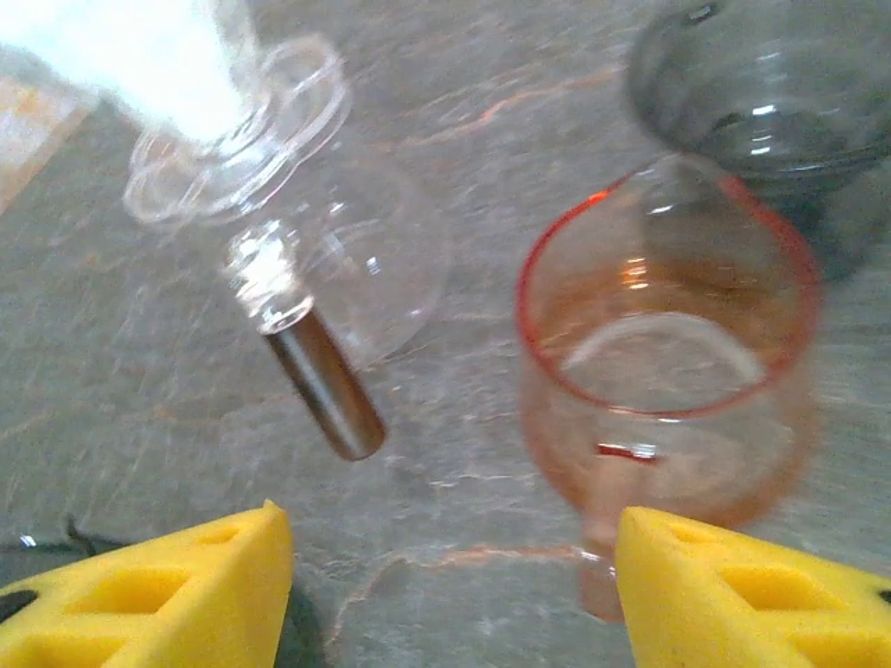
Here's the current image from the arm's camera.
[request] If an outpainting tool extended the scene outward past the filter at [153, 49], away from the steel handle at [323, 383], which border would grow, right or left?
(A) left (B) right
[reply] (A)
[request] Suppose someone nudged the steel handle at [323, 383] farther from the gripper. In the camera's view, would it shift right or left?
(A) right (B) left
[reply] (B)
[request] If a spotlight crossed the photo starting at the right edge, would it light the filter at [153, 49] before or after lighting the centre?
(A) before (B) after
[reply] (B)
